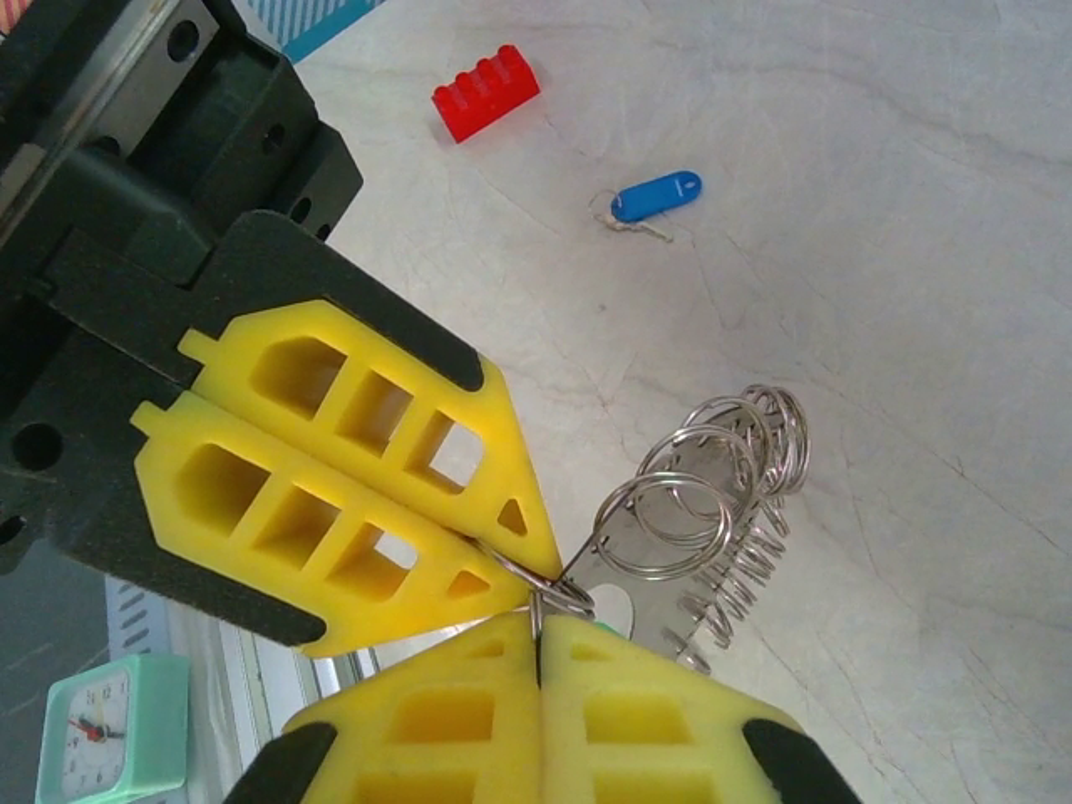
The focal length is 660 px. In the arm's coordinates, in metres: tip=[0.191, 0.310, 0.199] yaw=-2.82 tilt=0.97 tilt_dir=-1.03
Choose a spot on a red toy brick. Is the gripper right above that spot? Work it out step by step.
Red toy brick: at (499, 84)
Going straight down, the gripper lands at: (687, 708)
Offset right in the picture ≈ -0.071 m
Offset up in the picture ≈ 0.357 m
Picture right, in the arm's axes = (cos(yaw), sin(yaw)) = (cos(-2.82), sin(-2.82)) = (-0.949, -0.316)
Picture up, in the arm's axes = (-sin(yaw), cos(yaw)) = (0.316, -0.949)
Move = offset right × picture right + offset up × picture up = -0.071 × (-0.949, -0.316) + 0.357 × (0.316, -0.949) = (0.180, -0.316) m
Target = tip + move = (0.191, 0.310) + (0.180, -0.316) = (0.371, -0.006) m
Length of the move = √(0.180² + (-0.316)²) = 0.364 m
Lined up (within 0.02 m)? 0.364 ≥ 0.02, so no
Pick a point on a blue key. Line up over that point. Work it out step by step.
Blue key: at (639, 201)
Going straight down, the gripper lands at: (687, 708)
Offset right in the picture ≈ 0.005 m, ignoring height (the point only appears left of the landing spot because of the viewpoint)
Offset up in the picture ≈ 0.245 m
Picture right, in the arm's axes = (cos(yaw), sin(yaw)) = (cos(-2.82), sin(-2.82)) = (-0.949, -0.316)
Picture up, in the arm's axes = (-sin(yaw), cos(yaw)) = (0.316, -0.949)
Move = offset right × picture right + offset up × picture up = 0.005 × (-0.949, -0.316) + 0.245 × (0.316, -0.949) = (0.073, -0.234) m
Target = tip + move = (0.191, 0.310) + (0.073, -0.234) = (0.264, 0.076) m
Length of the move = √(0.073² + (-0.234)²) = 0.245 m
Lined up before the move (within 0.02 m)? 0.245 ≥ 0.02, so no
